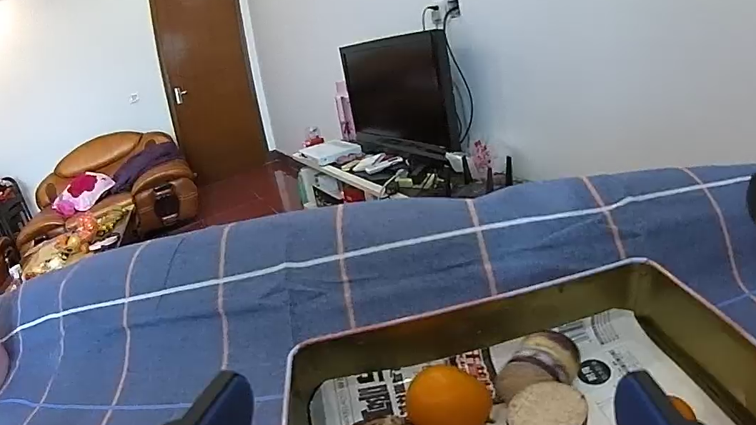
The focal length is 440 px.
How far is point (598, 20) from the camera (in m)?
1.003
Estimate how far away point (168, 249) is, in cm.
29.8
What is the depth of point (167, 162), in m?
2.912
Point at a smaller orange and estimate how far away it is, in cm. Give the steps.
Location: (446, 401)
Endpoints: (409, 386), (485, 424)
Size in pixels = √((485 − 409)² + (424 − 386)²) = 85 px
Actual size ≈ 3.8 cm
Distance = focal length × actual size ÷ size in pixels = 440 × 3.8 ÷ 85 = 19.7 cm
